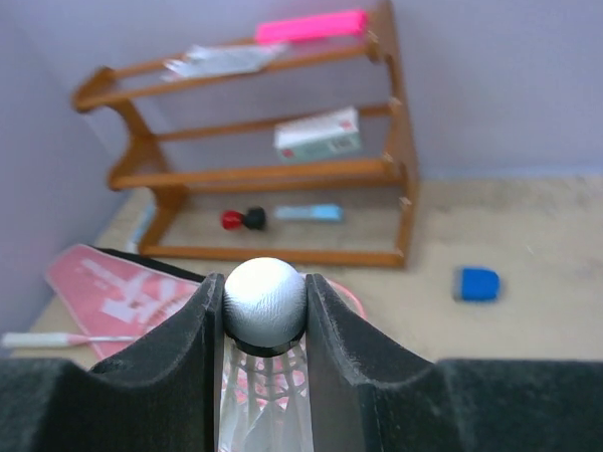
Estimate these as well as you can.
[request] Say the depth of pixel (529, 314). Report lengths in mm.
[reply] 527
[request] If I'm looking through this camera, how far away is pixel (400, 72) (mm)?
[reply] 571
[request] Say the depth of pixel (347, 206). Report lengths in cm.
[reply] 74.1
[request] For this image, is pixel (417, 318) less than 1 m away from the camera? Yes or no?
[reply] yes
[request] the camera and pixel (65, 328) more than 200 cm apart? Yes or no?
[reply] no
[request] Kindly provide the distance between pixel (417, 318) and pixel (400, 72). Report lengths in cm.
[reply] 31.5
